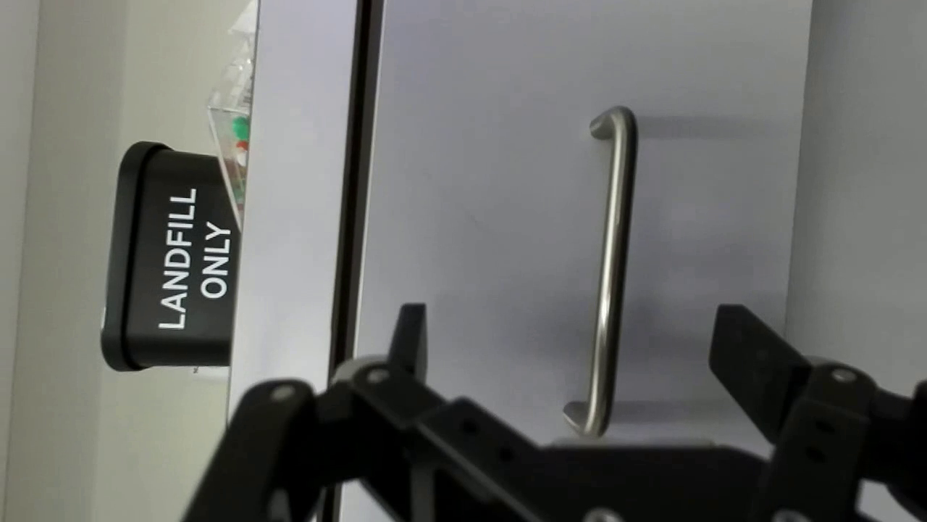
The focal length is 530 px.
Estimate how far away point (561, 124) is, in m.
0.184
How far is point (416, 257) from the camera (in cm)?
18.1
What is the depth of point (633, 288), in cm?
18.6
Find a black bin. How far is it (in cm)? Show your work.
Pixel: (172, 276)
Edge pixels: (163, 365), (182, 152)
Apparent size = √((182 - 163)² + (365 - 152)²) = 214 px
Actual size ≈ 17.4 cm
Depth = focal length · actual size / apparent size = 530 · 17.4 / 214 = 43.1 cm
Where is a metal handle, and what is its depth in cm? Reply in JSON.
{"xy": [619, 131], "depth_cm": 15.9}
